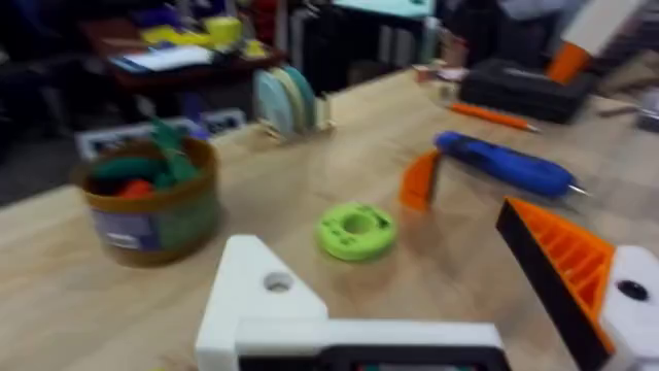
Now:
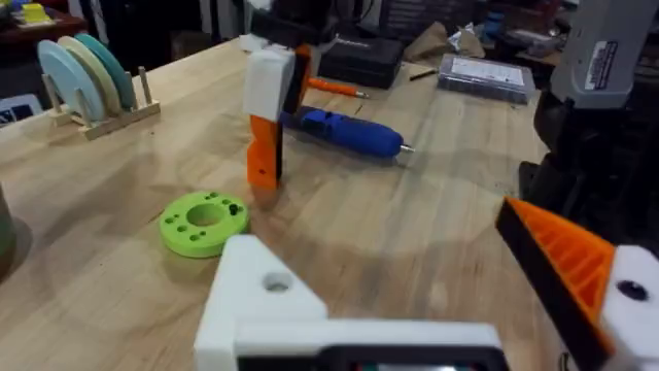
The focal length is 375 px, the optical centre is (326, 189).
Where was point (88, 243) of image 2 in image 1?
[265, 230]
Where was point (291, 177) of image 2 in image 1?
[442, 203]
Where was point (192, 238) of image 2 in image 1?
[342, 242]
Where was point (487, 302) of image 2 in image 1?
out of view
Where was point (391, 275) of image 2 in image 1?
[536, 322]
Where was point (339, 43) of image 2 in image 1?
[510, 74]
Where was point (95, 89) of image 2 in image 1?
[289, 110]
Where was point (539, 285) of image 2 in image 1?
on the gripper
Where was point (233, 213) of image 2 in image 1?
[381, 227]
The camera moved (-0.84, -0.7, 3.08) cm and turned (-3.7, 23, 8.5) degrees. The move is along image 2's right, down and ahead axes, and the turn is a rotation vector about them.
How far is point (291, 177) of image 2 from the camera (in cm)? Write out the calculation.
In image 1: (442, 203)
Lens distortion: small
With the camera's turn undone = (442, 203) rotated by (3.7, -23, -8.5) degrees = (287, 173)
Disparity in x = 287 - 291 = -4 px, too small to triangulate
Estimated depth ≈ 49.2 cm
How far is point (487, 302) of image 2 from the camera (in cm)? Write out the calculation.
In image 1: out of view, so can't triangulate
Estimated depth ≈ 35.7 cm
